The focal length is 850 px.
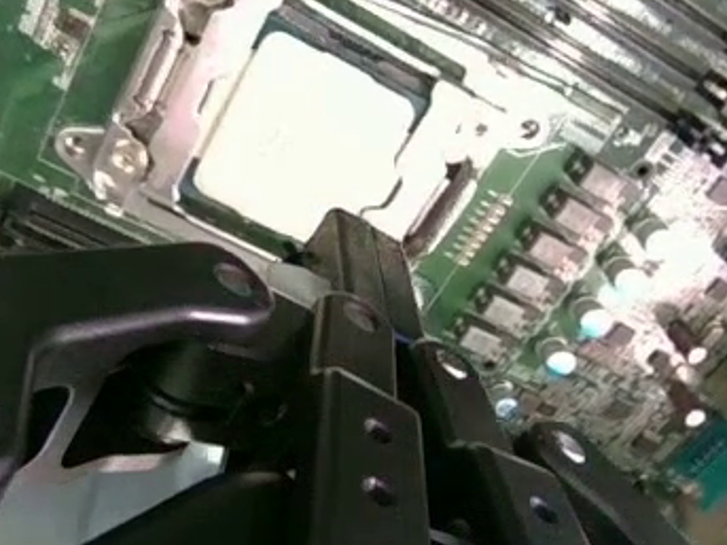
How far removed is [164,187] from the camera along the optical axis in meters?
0.200

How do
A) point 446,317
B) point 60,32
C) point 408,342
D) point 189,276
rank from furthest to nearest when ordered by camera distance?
point 446,317 > point 60,32 > point 408,342 > point 189,276

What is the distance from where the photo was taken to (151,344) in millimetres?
98

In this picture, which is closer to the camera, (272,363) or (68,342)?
(68,342)

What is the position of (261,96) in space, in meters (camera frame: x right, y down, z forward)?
(-0.023, -0.039, 0.190)

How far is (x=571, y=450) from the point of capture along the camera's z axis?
0.119 m

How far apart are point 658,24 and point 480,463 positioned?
0.445 ft

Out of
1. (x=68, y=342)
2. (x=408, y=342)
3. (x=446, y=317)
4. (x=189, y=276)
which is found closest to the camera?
(x=68, y=342)

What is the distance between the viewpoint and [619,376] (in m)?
0.246

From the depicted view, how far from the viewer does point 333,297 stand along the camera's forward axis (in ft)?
0.396

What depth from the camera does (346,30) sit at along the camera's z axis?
18.9 centimetres

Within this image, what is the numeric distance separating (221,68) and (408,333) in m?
0.088

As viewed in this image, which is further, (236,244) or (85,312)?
(236,244)

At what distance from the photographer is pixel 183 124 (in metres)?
0.192

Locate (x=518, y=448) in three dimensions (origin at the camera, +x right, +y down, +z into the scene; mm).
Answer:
(21, 25, 118)

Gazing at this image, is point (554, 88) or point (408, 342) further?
point (554, 88)

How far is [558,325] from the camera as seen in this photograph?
235 mm

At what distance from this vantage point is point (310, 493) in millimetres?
79

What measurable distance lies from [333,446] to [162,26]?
128 mm

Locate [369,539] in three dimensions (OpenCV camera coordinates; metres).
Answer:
(0.001, 0.024, 0.074)

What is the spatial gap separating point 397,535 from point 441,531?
2.2 cm

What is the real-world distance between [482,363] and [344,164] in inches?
2.96

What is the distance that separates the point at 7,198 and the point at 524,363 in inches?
5.70
